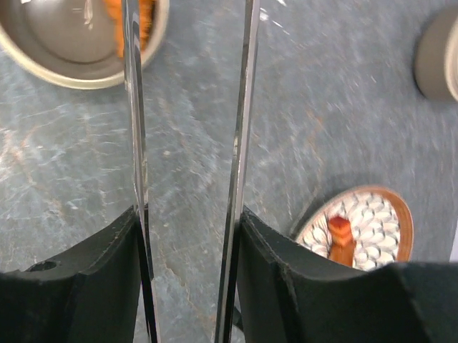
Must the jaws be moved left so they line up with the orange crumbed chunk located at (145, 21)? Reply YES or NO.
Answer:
YES
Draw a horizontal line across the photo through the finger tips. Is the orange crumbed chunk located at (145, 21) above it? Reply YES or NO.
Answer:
YES
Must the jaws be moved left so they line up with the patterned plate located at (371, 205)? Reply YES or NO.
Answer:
NO
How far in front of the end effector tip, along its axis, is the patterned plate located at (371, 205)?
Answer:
13.0 cm
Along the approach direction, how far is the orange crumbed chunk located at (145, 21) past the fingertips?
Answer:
14.3 cm
